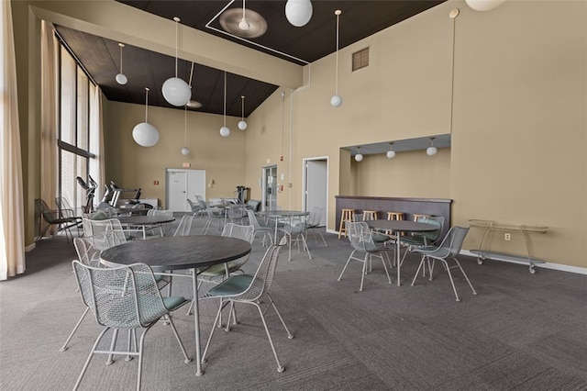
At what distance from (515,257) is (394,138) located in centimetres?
317

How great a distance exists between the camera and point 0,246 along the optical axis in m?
3.42

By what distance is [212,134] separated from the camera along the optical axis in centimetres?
1221

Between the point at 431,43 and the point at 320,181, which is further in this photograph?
the point at 320,181

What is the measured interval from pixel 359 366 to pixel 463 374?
69cm

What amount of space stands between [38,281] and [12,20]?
11.9ft

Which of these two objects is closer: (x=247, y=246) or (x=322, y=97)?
(x=247, y=246)

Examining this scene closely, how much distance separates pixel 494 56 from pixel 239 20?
15.6 ft

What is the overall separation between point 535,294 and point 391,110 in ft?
14.3

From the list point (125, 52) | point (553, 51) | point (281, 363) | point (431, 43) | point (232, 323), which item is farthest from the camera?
point (125, 52)

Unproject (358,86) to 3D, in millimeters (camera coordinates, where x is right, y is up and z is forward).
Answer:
(1645, 2764, 6887)

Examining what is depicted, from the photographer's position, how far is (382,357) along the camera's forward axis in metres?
1.98

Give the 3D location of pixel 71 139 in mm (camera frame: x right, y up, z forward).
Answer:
(-5988, 1500, 7320)

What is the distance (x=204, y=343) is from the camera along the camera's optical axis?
7.01 feet

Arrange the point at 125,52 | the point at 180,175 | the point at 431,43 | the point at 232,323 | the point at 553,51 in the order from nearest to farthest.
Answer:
the point at 232,323 < the point at 553,51 < the point at 431,43 < the point at 125,52 < the point at 180,175

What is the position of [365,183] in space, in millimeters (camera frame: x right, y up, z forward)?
(2329, 400, 8758)

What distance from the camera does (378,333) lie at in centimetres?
230

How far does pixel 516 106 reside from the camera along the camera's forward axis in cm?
452

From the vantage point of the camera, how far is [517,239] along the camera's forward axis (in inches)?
180

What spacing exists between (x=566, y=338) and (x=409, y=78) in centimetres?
518

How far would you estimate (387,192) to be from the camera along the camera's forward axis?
8156 millimetres

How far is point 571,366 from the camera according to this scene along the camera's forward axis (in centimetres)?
191

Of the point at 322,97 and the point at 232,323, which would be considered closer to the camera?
the point at 232,323
